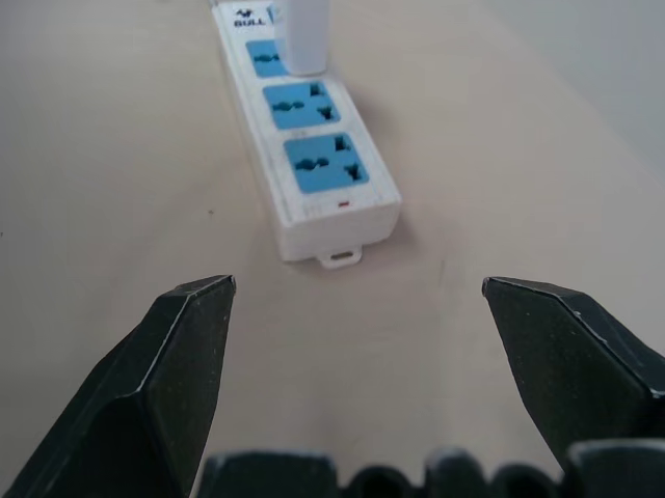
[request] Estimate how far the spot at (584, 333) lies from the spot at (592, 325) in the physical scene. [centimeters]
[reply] It comes to 0.2 cm.
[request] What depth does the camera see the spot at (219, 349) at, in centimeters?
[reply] The spot at (219, 349) sits about 9.1 cm away.
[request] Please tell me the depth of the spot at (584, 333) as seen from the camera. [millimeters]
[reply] I'd estimate 68 mm.
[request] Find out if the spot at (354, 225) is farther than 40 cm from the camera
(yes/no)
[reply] No
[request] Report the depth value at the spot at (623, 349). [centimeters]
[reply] The depth is 6.3 cm.
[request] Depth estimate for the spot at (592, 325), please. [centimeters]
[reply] It's 6.8 cm away.
